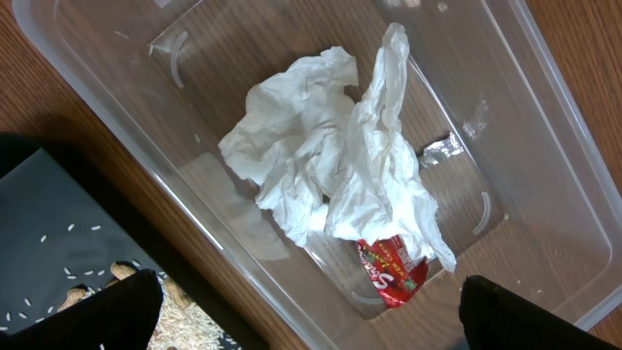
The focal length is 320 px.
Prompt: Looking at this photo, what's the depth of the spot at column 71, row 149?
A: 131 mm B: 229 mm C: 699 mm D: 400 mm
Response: B

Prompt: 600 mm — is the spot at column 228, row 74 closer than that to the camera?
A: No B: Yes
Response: B

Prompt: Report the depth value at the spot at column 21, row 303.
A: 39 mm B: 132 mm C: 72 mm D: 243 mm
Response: D

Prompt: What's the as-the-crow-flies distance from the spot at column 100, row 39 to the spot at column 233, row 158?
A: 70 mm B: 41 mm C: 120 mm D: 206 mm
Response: C

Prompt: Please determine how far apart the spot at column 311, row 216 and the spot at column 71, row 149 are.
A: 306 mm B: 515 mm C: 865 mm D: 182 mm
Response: D

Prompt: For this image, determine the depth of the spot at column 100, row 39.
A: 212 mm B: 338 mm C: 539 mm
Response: A

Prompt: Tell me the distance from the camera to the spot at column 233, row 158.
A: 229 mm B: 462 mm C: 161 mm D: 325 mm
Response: A

